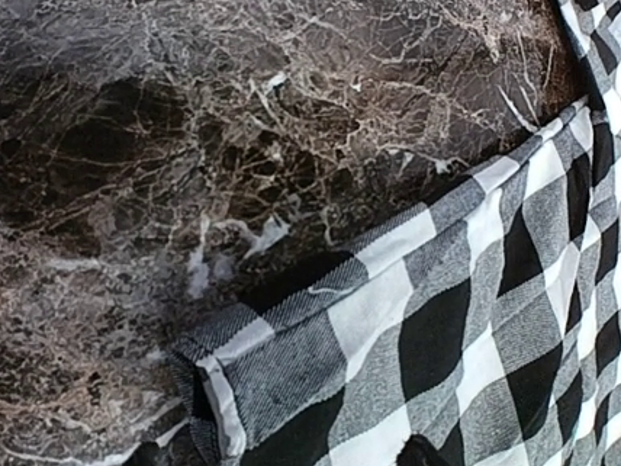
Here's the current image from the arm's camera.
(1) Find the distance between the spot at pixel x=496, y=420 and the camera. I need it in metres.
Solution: About 0.228 m
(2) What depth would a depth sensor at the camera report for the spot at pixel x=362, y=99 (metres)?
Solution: About 0.197 m
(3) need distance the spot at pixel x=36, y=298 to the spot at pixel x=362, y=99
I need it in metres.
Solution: About 0.142 m
